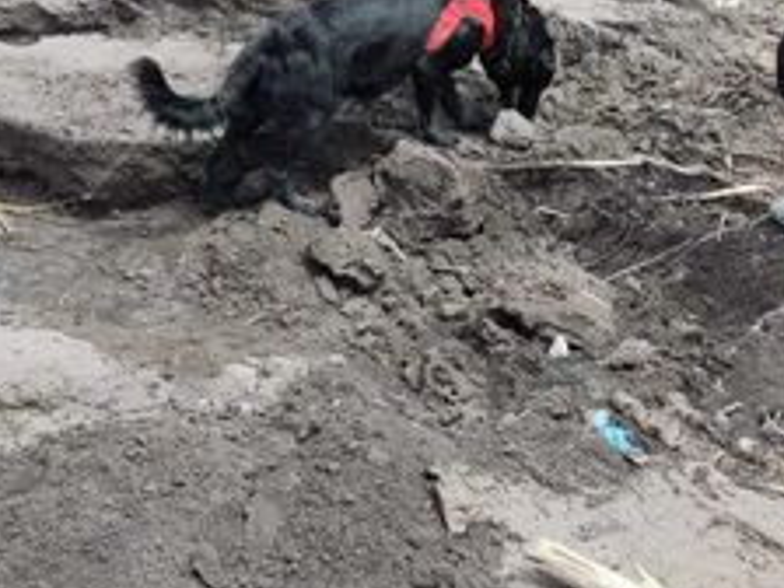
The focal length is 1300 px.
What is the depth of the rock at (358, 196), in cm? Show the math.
Endpoints: (354, 170), (354, 230)
True span ~ 21.2 cm
Span in pixels = 230 - 170 = 60 px
Depth = focal length * true span / span in pixels = 1300 * 21.2 / 60 = 459.3 cm
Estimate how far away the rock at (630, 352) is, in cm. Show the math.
Endpoints: (605, 355), (657, 355)
True span ~ 15.3 cm
Span in pixels = 657 - 605 = 52 px
Depth = focal length * true span / span in pixels = 1300 * 15.3 / 52 = 382.5 cm
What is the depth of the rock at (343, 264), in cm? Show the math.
Endpoints: (307, 260), (389, 260)
True span ~ 25.7 cm
Span in pixels = 389 - 307 = 82 px
Depth = focal length * true span / span in pixels = 1300 * 25.7 / 82 = 407.4 cm
